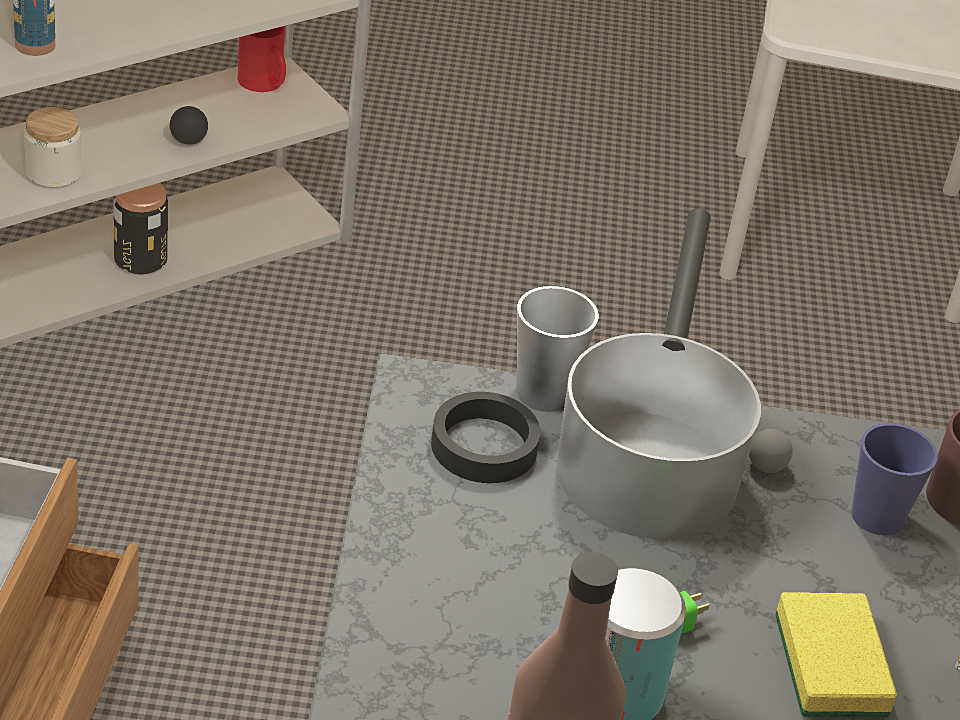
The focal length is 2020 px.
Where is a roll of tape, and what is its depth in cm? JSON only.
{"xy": [478, 462], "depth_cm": 177.0}
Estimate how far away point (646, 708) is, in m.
1.573
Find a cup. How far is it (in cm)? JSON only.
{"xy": [890, 476], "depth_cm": 173.3}
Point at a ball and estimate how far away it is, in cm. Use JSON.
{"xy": [771, 451], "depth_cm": 180.9}
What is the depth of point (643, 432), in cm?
185.4
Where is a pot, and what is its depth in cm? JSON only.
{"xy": [659, 418], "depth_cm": 187.2}
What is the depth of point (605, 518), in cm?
175.4
